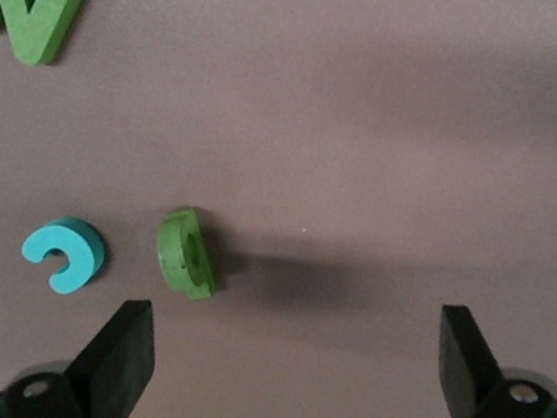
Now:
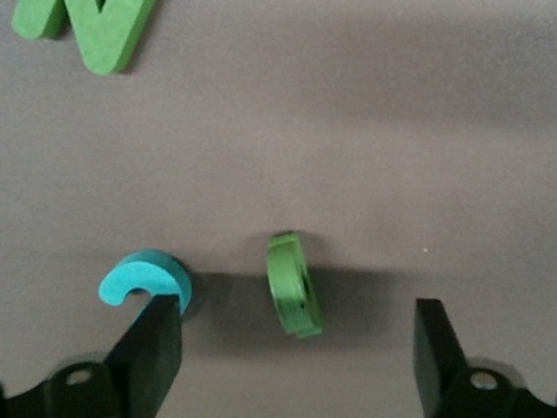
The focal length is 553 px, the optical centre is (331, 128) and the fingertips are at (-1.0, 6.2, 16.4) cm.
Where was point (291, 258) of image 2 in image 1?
[179, 229]
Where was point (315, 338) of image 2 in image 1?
[210, 301]
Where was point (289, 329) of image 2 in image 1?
[174, 286]
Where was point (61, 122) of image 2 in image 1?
out of view
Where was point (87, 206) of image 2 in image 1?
[16, 176]
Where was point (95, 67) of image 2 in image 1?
[24, 58]
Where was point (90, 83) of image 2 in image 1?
[20, 71]
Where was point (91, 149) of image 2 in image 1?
[21, 128]
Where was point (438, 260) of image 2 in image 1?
[333, 242]
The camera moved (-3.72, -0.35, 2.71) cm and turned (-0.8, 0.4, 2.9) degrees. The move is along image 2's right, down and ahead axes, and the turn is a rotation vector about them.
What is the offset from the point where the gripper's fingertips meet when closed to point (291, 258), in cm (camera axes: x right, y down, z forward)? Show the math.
In image 1: (179, 229)
Lens distortion: small
With the camera's turn undone = (179, 229) rotated by (0.8, -0.4, -2.9) degrees = (180, 229)
Shift in x = 180 - 291 = -111 px
Pixels from centre = 180 - 331 = -151 px
Depth = (focal length * move right - pixels from centre * move ahead) / shift = (553 * (-3.72) - (-151) * 2.71) / (-111) = (-2057.16 - (-409.21)) / (-111) = -1647.95 / (-111) = 14.8 cm
Right of the camera = (x - centre x) * depth / focal length = (291 - 331) * 14.8 / 553 = -1.1 cm
Down from the camera = (y - centre y) * depth / focal length = (258 - 128) * 14.8 / 553 = 3.5 cm
Offset = (right, down, depth) - fingertips = (-1.1, 3.5, 14.8) - (-1.0, 6.2, 16.4) = (-0.1, -2.7, -1.6) cm
Between the fingers? no
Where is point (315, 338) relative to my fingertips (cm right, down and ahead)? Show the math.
In image 1: (210, 301)
Lens distortion: small
With the camera's turn undone = (210, 301) rotated by (0.8, -0.4, -2.9) degrees = (215, 299)
Shift in x = 215 - 315 = -100 px
Pixels from centre = 215 - 331 = -116 px
Depth = (focal length * move right - pixels from centre * move ahead) / shift = (553 * (-3.72) - (-116) * 2.71) / (-100) = (-2057.16 - (-314.36)) / (-100) = -1742.8 / (-100) = 17.4 cm
Right of the camera = (x - centre x) * depth / focal length = (315 - 331) * 17.4 / 553 = -0.5 cm
Down from the camera = (y - centre y) * depth / focal length = (338 - 128) * 17.4 / 553 = 6.6 cm
Offset = (right, down, depth) - fingertips = (-0.5, 6.6, 17.4) - (-1.0, 6.2, 16.4) = (0.5, 0.4, 1.0) cm
Between the fingers? maybe
